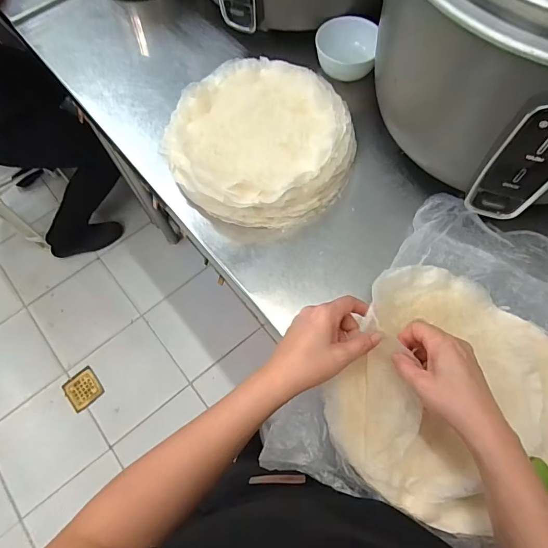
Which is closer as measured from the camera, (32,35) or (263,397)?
(263,397)

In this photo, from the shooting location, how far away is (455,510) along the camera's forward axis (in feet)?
1.261

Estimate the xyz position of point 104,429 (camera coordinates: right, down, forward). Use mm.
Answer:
(-526, 484, 1236)

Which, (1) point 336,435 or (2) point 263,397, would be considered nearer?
(2) point 263,397

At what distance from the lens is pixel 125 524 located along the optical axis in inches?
11.42

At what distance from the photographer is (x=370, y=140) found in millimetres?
617

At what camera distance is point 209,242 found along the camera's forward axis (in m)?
0.536

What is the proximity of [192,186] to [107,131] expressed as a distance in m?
0.201

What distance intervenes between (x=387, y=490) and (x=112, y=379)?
1124 millimetres

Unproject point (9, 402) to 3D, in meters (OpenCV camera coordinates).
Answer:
(-0.865, 0.419, 1.300)

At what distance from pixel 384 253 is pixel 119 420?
1.086 metres

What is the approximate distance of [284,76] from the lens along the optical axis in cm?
59.9

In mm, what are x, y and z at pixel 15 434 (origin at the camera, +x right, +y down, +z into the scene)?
(-796, 494, 1226)

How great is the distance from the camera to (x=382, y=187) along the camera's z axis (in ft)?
1.882

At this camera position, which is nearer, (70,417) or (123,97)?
(123,97)

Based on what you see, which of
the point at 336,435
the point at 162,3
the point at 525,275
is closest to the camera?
the point at 336,435

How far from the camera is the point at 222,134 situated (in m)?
0.569

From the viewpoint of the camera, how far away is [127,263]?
1.441m

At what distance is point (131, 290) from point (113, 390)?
337 mm

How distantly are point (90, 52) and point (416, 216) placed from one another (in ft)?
2.014

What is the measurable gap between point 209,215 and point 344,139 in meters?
0.215

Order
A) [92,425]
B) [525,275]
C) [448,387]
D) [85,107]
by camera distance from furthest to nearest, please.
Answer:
[92,425] → [85,107] → [525,275] → [448,387]

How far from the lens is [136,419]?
1.273m
